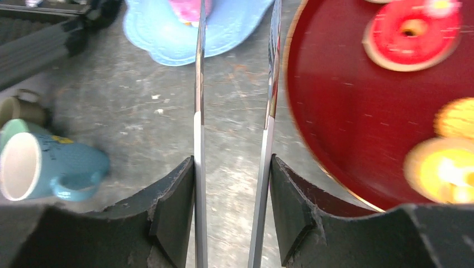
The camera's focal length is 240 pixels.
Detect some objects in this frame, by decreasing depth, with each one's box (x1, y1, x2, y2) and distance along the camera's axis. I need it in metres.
- brown mug: [0, 89, 46, 128]; 0.413 m
- green mug: [0, 119, 51, 152]; 0.386 m
- light blue plate: [124, 0, 273, 66]; 0.367 m
- blue mug: [0, 132, 110, 202]; 0.321 m
- dark red round tray: [284, 0, 474, 210]; 0.243 m
- red donut: [363, 0, 461, 71]; 0.214 m
- orange cookie: [434, 98, 474, 141]; 0.204 m
- orange cookie: [404, 138, 474, 203]; 0.184 m

